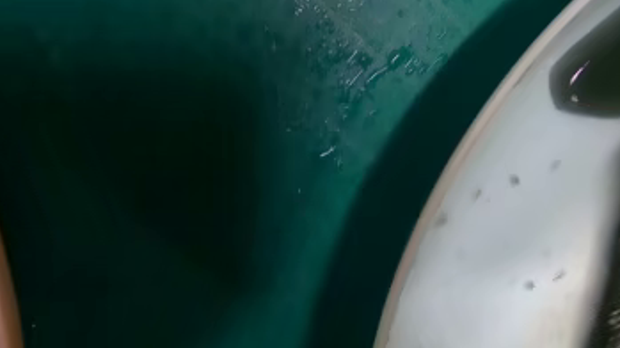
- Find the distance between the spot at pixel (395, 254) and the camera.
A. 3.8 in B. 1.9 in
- A. 3.8 in
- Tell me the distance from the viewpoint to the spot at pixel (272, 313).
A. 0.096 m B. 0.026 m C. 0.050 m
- A. 0.096 m
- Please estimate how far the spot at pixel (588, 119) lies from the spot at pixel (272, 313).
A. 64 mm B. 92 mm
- A. 64 mm
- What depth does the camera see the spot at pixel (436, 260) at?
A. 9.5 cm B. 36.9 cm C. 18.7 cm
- A. 9.5 cm
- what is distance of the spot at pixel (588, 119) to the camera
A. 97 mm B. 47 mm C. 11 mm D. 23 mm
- A. 97 mm
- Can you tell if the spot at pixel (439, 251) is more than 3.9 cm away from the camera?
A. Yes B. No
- A. Yes
